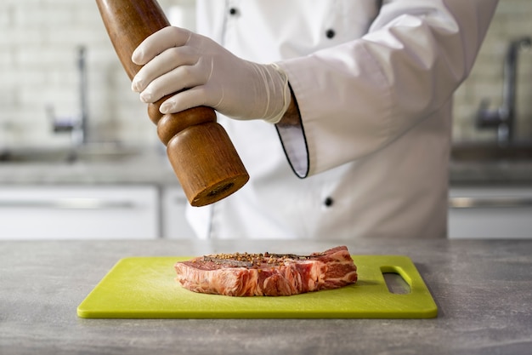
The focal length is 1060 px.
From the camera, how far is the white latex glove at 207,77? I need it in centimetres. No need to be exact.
About 115 centimetres from the camera.
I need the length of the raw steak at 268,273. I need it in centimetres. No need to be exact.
About 19 centimetres.
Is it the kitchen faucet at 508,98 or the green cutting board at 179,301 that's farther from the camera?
The kitchen faucet.
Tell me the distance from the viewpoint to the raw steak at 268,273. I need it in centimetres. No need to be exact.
About 109 centimetres.
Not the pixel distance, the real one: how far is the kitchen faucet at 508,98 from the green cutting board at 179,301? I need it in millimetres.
It's about 1517 millimetres.
